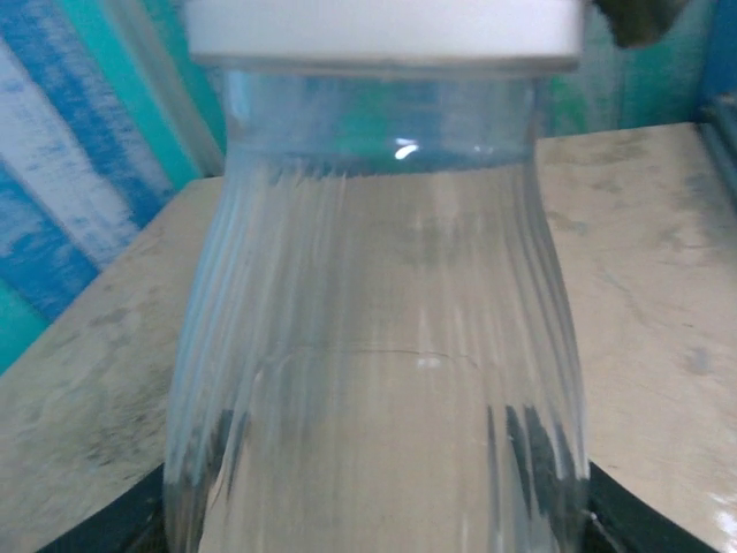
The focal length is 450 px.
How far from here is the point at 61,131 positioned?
57.1 centimetres

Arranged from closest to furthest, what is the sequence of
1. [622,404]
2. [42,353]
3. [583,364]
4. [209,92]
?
[622,404] < [583,364] < [42,353] < [209,92]

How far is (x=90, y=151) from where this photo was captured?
1.988ft

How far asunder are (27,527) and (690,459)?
1.482 feet

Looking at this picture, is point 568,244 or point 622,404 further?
point 568,244

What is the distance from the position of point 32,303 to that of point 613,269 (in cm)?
62.8

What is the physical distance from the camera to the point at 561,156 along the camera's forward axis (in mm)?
510

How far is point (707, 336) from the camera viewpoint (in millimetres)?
300

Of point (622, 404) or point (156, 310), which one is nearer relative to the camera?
point (622, 404)

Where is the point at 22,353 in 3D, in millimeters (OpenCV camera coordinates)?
(-408, 89, 521)

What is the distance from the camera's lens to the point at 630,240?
1.263 ft

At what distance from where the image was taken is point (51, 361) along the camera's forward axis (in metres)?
0.480

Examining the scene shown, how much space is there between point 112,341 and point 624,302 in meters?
0.492

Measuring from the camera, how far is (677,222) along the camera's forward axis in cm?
38.5

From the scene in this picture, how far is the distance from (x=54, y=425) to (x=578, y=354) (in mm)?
451

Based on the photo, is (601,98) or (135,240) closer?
(601,98)

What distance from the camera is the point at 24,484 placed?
364 millimetres

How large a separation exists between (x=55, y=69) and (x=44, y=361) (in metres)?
0.367

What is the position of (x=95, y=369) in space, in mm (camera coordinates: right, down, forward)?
(-278, 93, 450)

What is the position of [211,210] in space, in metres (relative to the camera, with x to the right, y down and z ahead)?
(-0.231, -0.097, 0.652)

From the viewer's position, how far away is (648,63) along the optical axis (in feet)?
1.701

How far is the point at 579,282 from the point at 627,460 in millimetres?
150

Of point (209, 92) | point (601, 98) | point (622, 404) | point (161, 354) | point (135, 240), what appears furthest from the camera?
point (209, 92)
